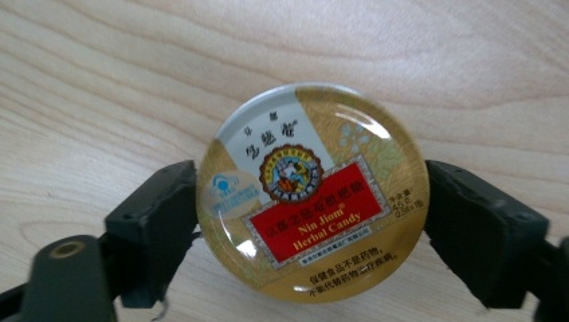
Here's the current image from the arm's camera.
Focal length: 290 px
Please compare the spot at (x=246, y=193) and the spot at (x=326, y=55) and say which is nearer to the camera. the spot at (x=246, y=193)
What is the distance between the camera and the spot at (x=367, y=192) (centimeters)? 7.6 centimeters
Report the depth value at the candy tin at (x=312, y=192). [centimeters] 7.6 centimeters
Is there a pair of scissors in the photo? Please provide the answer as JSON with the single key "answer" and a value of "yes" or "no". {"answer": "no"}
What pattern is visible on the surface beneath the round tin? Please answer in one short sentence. The surface displays a light wood-grain pattern of curving lines.
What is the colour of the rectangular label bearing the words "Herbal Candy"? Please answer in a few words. Red
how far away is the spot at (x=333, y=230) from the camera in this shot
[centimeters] 7.9 centimeters
